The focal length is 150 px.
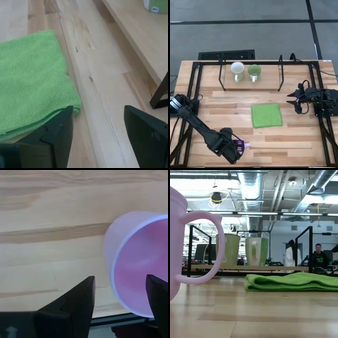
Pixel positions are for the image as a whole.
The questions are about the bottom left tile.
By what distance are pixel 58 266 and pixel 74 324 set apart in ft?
0.502

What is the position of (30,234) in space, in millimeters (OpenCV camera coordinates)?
(-64, -24, 198)

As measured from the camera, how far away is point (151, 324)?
9.40 inches

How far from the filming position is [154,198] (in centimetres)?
18.2

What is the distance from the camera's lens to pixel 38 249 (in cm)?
20.4

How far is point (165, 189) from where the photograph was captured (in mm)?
178

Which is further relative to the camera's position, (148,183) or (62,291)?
(62,291)

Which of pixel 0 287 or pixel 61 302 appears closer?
pixel 61 302

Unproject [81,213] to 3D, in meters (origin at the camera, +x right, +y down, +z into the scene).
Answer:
(-0.003, -0.050, 0.189)

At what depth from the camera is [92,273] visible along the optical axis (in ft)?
0.706

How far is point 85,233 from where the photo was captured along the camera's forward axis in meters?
0.197

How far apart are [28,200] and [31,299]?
0.442ft

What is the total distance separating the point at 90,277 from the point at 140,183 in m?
0.141

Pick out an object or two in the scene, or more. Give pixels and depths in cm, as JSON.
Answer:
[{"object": "pink mug", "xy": [165, 265], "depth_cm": 17.3}]

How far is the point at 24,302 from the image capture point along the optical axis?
230 mm

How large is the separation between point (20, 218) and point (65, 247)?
0.062 m

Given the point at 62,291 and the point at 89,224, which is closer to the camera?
the point at 89,224

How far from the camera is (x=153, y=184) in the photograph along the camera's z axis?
0.579 feet
